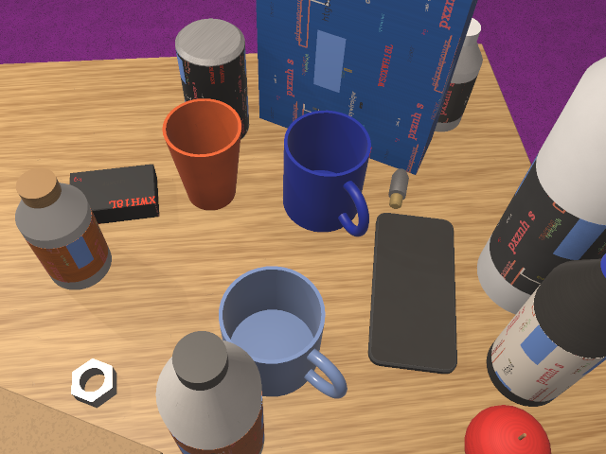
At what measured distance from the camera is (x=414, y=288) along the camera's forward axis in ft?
1.806

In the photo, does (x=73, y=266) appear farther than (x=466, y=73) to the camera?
No

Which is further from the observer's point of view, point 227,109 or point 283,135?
point 283,135

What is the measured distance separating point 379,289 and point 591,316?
7.94 inches

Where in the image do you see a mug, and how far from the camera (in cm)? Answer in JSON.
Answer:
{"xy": [279, 330], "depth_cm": 52.6}

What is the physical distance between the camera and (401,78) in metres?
0.539

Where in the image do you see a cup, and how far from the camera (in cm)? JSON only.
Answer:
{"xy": [204, 136], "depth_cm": 58.2}

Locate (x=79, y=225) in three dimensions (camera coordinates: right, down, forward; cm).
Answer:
(-18.2, -0.1, 48.1)

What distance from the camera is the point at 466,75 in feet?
1.970

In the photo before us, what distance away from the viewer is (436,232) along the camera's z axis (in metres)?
0.585

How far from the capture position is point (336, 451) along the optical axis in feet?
1.561

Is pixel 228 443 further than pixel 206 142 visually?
No

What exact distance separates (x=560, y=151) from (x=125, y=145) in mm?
439

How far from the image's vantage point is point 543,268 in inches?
18.90

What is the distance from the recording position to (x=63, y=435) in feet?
1.460

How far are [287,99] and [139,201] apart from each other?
0.188 meters

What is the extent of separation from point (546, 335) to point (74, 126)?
0.520m

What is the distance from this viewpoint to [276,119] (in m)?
0.659

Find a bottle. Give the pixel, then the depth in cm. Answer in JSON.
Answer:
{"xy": [62, 230], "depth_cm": 47.3}

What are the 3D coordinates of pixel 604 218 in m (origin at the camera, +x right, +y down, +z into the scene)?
(0.210, -0.006, 0.411)
